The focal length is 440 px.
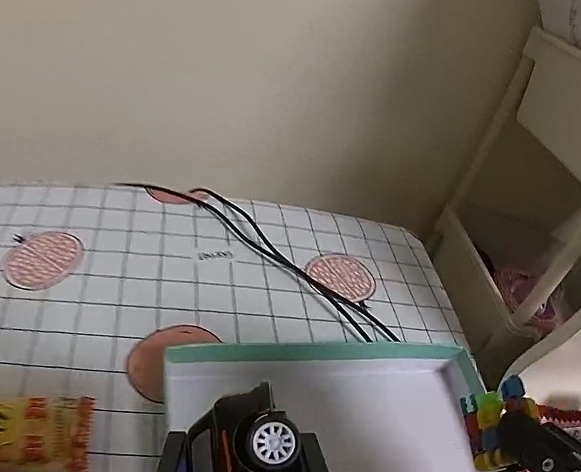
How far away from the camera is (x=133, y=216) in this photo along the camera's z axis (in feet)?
1.24

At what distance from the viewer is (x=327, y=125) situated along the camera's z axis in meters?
0.48

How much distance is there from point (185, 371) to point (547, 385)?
312mm

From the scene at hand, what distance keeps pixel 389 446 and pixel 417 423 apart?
3.4 centimetres

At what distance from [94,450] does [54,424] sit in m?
0.03

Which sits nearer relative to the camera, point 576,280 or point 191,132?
point 191,132

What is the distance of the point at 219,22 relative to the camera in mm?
393

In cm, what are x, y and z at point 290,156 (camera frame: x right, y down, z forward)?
(0.2, -9.2, 49.8)

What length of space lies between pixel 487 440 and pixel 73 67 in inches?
18.23

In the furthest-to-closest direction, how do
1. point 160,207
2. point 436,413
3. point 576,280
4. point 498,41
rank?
point 576,280 → point 498,41 → point 160,207 → point 436,413

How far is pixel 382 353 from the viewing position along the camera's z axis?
0.982 ft

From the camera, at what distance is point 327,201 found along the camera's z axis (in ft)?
1.78

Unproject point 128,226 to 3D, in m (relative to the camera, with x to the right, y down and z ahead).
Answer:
(-0.140, -0.012, 0.366)

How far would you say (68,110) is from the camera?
415 millimetres

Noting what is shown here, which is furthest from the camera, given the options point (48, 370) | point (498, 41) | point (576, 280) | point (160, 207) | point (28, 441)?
point (576, 280)

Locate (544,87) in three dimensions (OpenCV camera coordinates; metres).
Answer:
(0.278, -0.176, 0.406)

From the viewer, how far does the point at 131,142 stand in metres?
0.45

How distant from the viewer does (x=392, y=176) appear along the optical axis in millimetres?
532

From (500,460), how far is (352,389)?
0.13 metres

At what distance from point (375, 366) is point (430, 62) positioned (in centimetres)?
33.5

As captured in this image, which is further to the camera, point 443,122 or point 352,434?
point 443,122

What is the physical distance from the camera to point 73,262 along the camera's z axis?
1.034 ft

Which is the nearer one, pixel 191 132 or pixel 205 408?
pixel 205 408
